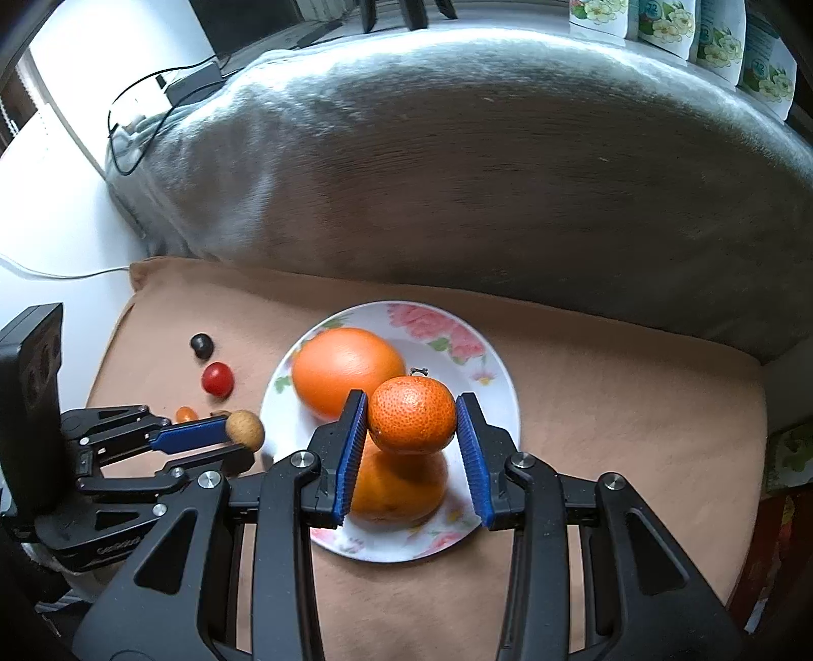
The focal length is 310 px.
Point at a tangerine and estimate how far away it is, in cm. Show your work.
Position in the image: (411, 415)
Edge pixels: (412, 376), (412, 455)
Span in pixels = 455 - 376 = 79 px
Physical span ≈ 3.0 cm
Distance from the camera = focal length × physical span / span in pixels = 310 × 3.0 / 79 = 11.8 cm
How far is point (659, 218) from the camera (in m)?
0.115
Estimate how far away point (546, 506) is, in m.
0.059
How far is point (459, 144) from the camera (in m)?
0.127
